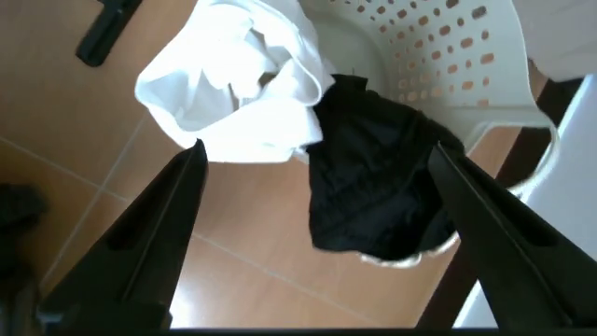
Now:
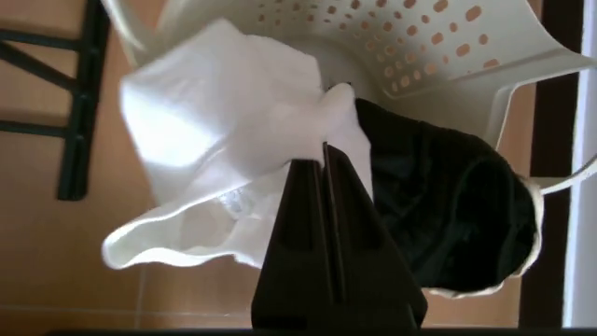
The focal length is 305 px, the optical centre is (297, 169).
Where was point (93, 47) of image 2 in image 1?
out of view
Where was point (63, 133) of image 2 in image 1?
[105, 2]
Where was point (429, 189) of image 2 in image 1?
[401, 156]
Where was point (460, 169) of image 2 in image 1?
[429, 147]
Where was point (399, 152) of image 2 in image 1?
[390, 125]
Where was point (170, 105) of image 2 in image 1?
out of view
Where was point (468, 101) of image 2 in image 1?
[454, 125]
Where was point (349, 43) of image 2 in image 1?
[382, 46]
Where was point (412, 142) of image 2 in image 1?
[403, 121]
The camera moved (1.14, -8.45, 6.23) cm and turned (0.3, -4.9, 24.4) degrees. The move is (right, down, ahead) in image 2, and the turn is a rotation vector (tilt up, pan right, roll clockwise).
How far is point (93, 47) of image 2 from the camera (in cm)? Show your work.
Match in image 1: out of view, so can't triangulate
Depth ≈ 55.2 cm
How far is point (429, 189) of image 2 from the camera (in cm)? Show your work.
Match in image 1: (401, 156)
Lens distortion: small
With the camera's turn undone = (401, 156) rotated by (-0.3, 4.9, -24.4) degrees = (415, 108)
Shift in y = 108 − 189 = -81 px
Pixels from centre = 108 − 169 = -61 px
Depth = (focal length × move down − pixels from centre × move ahead) ÷ shift = (305 × (-8.45) − (-61) × 6.23) ÷ (-81) = (-2577.25 − (-380.03)) ÷ (-81) = -2197.22 ÷ (-81) = 27.1 cm
